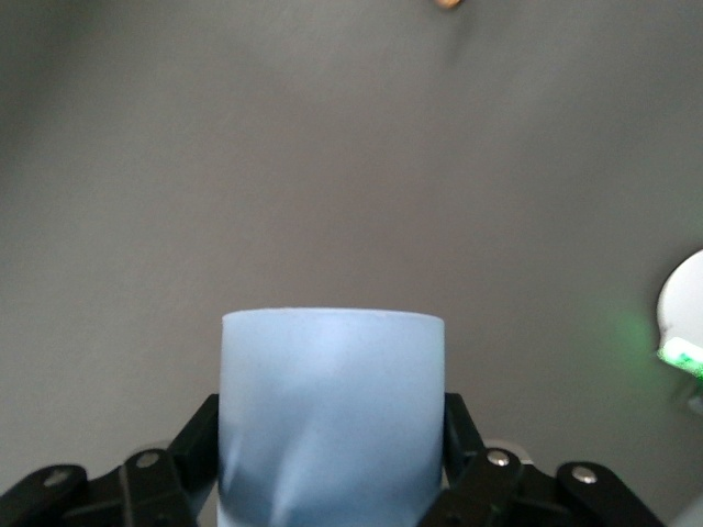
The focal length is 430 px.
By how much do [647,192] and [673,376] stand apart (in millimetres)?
251

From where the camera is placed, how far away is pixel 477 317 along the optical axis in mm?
540

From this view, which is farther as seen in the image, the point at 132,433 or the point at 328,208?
the point at 132,433

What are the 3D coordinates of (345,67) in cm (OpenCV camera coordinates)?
(-1.1, -22.3, 47.6)

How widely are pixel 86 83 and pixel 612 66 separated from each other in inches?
23.54

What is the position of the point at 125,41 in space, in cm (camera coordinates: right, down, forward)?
(-25.4, -24.8, 46.6)

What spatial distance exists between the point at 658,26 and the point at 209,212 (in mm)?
555

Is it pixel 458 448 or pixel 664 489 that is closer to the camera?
pixel 458 448

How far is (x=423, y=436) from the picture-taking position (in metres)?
0.129

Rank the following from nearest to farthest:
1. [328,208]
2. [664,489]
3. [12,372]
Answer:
[328,208] → [12,372] → [664,489]

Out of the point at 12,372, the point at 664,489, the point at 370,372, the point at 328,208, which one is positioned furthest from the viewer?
the point at 664,489

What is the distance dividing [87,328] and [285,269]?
0.264m

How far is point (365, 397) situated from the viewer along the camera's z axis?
118 millimetres

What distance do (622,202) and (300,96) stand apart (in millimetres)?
406

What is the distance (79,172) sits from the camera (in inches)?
19.43

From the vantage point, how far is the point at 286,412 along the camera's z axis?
0.115 metres

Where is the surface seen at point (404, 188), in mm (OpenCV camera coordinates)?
(59, -91, 505)

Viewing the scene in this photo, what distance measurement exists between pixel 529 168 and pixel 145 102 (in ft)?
1.484

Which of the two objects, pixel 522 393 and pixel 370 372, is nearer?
pixel 370 372

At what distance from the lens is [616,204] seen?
1.688 feet

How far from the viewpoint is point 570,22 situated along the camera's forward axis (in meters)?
0.471

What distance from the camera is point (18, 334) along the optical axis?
1.744 ft

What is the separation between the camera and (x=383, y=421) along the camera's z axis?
4.73 inches
